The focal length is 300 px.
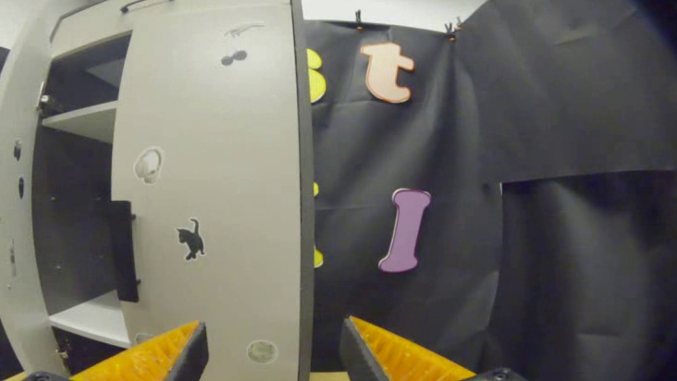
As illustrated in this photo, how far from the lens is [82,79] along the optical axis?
443 mm

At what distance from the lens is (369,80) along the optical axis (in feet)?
3.167

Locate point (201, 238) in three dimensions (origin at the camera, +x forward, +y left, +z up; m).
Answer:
(0.341, 0.173, -0.069)

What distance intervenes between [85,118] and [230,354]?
21.16 inches

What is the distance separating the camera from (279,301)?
35.2cm

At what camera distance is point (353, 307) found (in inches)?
36.45

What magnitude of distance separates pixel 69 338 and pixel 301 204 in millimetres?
595

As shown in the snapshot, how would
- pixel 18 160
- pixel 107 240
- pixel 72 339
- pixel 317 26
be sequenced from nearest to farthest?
pixel 18 160
pixel 72 339
pixel 107 240
pixel 317 26

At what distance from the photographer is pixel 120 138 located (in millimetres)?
332

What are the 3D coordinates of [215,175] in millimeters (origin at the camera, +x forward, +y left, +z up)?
(348, 154, 23)

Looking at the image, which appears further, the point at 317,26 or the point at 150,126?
the point at 317,26

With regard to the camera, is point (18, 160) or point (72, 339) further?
point (72, 339)

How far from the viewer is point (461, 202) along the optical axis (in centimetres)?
96.6

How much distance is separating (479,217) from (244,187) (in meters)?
0.874

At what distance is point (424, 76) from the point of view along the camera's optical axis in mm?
987

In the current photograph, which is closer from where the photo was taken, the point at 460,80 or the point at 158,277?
the point at 158,277

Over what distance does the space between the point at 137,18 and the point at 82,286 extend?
0.664 m

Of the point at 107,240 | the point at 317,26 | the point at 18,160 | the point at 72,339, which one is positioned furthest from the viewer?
the point at 317,26

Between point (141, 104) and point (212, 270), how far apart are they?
289mm

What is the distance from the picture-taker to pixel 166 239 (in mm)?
334

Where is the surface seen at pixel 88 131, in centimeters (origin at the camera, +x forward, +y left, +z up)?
(45.6, 52.4, 16.0)

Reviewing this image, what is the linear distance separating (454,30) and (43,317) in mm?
1625

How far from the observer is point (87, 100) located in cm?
47.3
